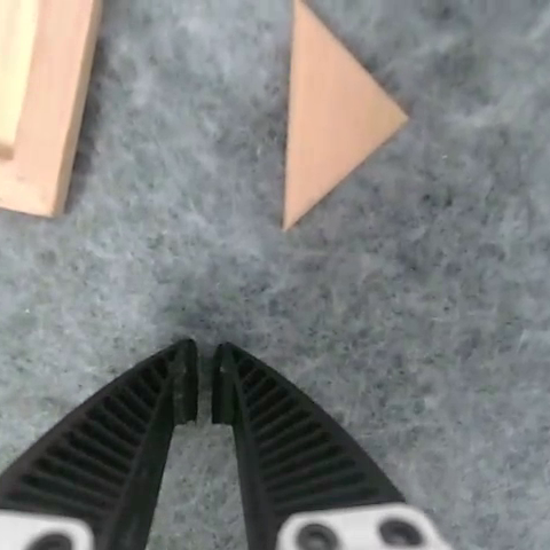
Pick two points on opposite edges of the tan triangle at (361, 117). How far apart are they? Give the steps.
Physical size: about 2.5 cm
Edges: (287, 114), (407, 120)
Size in the image = sqrt((407 - 287)^2 + (120 - 114)^2) = 120 px
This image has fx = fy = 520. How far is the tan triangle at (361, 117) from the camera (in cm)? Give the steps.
Depth = focal length * physical size / size in the image = 520 * 2.5 / 120 = 10.8 cm
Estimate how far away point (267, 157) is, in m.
0.119
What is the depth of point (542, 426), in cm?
13.5
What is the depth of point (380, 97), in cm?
10.9
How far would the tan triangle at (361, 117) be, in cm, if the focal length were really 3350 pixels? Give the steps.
Depth = focal length * physical size / size in the image = 3350 * 2.5 / 120 = 69.8 cm
